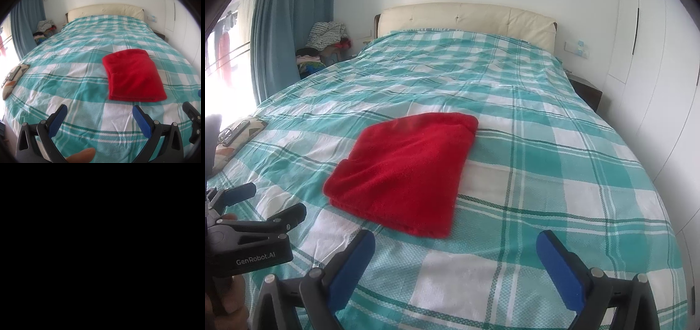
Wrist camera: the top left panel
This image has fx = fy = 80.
Relative to the camera, the red cloth at (133,76) sits at a depth of twenty centimetres.
A straight line from the bed at (75,70) to the red cloth at (133,76) would be twenty-three centimetres long.
Out of the spot at (82,19) and the spot at (123,102), closest to the camera is the spot at (123,102).
As the crow flies, the spot at (123,102) to the spot at (120,66) is eleven centimetres.
